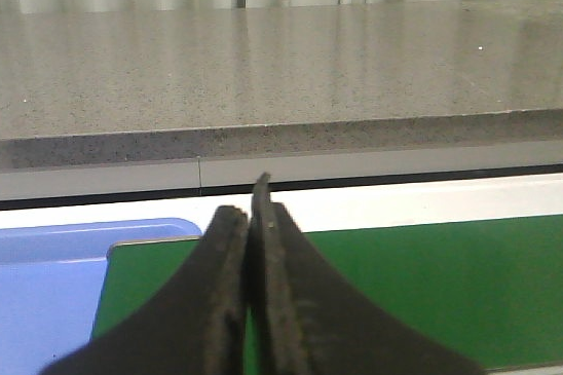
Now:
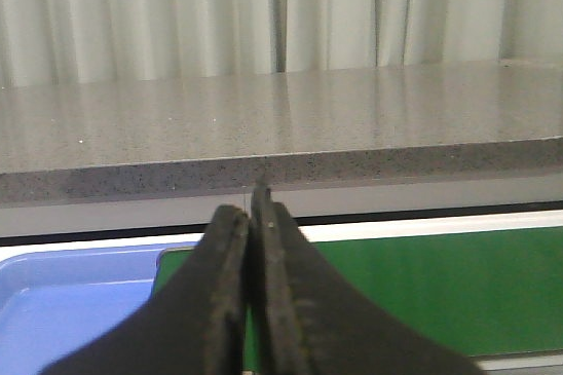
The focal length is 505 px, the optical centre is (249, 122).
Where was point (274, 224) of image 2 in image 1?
on the gripper
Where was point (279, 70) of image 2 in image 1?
[239, 5]
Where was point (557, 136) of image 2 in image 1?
[509, 109]
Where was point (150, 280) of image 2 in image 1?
[103, 259]
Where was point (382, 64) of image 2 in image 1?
[345, 1]
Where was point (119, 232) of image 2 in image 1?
[70, 200]
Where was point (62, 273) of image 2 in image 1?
[10, 254]
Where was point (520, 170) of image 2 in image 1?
[470, 141]
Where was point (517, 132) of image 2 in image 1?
[471, 103]
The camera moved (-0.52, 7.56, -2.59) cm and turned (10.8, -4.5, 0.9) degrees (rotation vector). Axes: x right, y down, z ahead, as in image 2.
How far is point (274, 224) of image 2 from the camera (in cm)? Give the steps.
Same point in image 1: it moves with the camera, so can't triangulate
Estimated depth ≈ 10.4 cm
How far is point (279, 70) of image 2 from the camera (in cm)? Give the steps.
Same point in image 1: (239, 5)
Lens distortion: small
Without the rotation = (239, 5) rotated by (-10.8, 4.5, -0.9) degrees = (278, 102)
Parallax in y = 102 - 70 = 32 px
Pixels from centre = 102 - 122 = -20 px
Depth = (focal length * move down - pixels from centre * move ahead) / parallax = (505 * 7.56 - (-20) * (-2.59)) / 32 = (3817.8 - 51.8) / 32 = 3766 / 32 = 117.7 cm
